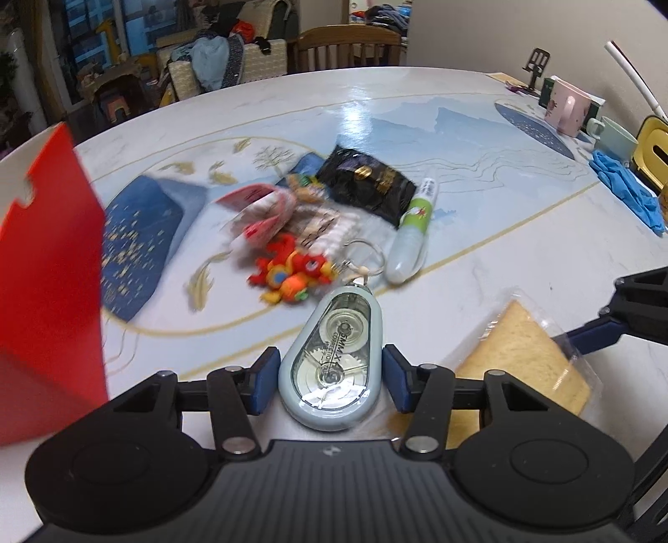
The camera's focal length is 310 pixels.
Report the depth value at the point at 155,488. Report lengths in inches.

1.6 inches

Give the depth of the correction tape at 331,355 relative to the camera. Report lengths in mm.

152 millimeters

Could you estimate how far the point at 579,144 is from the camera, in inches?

15.9 inches

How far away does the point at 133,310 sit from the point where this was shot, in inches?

7.3 inches

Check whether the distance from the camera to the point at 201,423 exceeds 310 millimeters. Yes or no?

no

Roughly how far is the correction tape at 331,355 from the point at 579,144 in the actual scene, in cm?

60.3 centimeters

